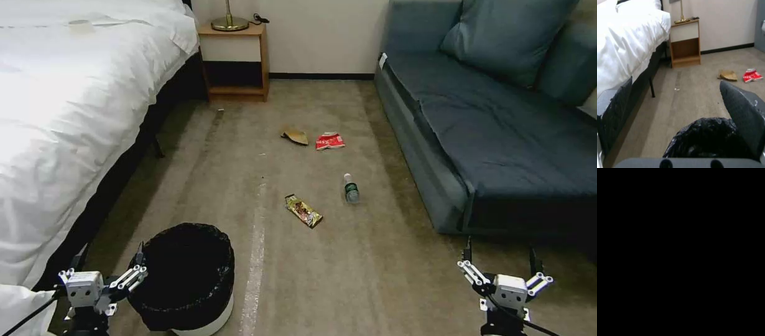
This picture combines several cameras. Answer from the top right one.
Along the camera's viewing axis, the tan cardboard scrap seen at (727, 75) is 109.2 cm out.
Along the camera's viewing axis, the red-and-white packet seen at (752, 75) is 103.2 cm out.
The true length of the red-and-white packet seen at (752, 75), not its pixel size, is 14.9 cm.
